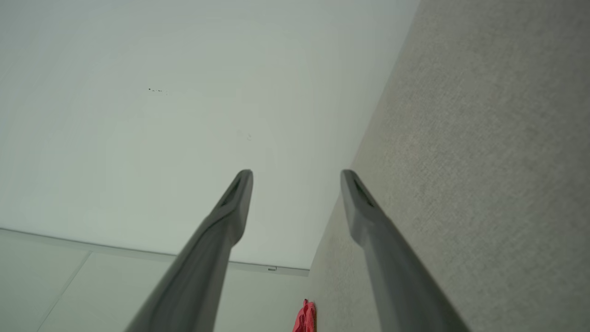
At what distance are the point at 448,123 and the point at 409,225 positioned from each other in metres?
0.105

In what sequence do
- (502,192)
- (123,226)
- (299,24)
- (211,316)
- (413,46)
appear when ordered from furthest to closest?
1. (123,226)
2. (299,24)
3. (413,46)
4. (502,192)
5. (211,316)

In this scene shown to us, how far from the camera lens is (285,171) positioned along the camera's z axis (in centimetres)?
70.2

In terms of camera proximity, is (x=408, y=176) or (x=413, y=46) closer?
(x=408, y=176)

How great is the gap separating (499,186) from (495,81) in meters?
0.077

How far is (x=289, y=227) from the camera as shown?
2.825 feet

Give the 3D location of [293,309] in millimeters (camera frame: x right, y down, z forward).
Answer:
(0, 593, 906)

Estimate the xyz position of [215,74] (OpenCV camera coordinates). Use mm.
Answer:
(-184, -213, 529)

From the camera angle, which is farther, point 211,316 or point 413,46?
point 413,46

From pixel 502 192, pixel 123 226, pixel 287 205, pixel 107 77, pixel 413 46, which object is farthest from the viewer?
pixel 123 226

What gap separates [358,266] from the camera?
33.0 cm

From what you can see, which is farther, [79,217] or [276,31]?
[79,217]

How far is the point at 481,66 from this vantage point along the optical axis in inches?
6.77

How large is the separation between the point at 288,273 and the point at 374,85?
2.847 feet

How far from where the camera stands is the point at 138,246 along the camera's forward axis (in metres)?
0.977

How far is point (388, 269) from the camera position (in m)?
0.065

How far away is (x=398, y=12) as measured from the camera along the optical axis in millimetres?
446

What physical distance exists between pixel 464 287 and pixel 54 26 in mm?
810

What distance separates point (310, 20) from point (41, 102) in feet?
2.338

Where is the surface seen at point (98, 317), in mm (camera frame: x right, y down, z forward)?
(-662, 522, 726)

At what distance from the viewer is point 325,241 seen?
555mm

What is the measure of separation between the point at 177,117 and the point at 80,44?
251 mm

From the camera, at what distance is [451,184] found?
184mm
